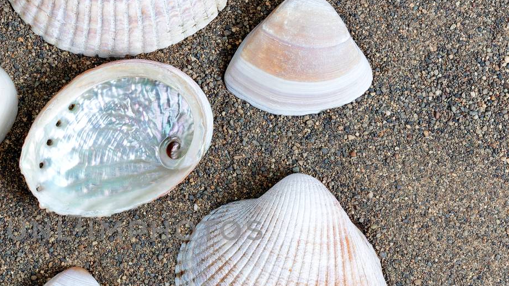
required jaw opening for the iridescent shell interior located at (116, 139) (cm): 4.7
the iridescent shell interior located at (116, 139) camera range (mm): 287
